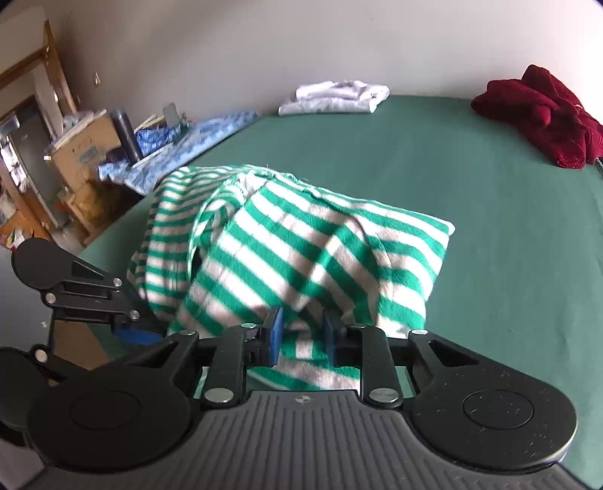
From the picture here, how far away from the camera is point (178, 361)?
0.067m

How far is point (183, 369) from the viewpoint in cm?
6.7

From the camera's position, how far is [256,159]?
0.489 metres

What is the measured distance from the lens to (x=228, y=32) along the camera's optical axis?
65.2 cm

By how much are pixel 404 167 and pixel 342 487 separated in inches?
14.98

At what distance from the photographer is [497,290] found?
189mm

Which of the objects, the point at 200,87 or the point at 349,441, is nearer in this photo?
the point at 349,441

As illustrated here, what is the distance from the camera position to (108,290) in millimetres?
155

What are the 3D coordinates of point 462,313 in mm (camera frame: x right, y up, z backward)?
(121, -50, -186)

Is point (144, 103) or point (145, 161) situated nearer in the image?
point (145, 161)

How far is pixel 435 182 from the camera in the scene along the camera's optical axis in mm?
316

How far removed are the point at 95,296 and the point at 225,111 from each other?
90.8cm

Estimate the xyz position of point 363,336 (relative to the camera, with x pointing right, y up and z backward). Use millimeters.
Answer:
(20, -29, -89)

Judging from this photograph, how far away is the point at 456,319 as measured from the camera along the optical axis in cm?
18.4

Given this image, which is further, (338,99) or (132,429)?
(338,99)

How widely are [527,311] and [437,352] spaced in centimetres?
16.2

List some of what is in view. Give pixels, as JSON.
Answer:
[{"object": "dark red knitted garment", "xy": [543, 113]}, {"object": "striped garment", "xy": [302, 245]}, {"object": "blue patterned cloth", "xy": [196, 140]}]

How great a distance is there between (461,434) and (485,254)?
0.226 m
